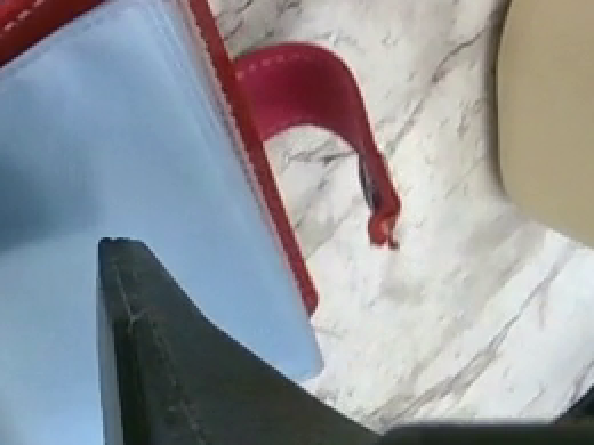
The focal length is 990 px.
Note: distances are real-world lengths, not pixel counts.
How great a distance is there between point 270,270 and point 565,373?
0.797ft

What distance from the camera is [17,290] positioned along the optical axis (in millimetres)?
155

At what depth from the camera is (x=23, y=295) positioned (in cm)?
15.6

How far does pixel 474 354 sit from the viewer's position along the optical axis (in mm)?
332

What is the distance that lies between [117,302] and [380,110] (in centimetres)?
12.5

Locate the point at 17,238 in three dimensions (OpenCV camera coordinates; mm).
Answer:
(-43, 3, 150)

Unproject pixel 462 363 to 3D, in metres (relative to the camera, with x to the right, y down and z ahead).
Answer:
(0.048, 0.043, 0.328)

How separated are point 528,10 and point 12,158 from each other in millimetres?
143

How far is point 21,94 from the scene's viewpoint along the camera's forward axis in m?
0.14

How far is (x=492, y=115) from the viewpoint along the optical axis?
27.2cm

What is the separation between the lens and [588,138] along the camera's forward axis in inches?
9.61

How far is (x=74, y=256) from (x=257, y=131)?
0.163 ft

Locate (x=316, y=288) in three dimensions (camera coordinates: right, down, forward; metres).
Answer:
(0.003, 0.015, 0.243)

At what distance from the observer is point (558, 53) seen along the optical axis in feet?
0.79

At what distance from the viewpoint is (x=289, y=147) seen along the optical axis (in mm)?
209

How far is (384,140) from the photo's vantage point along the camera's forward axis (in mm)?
237
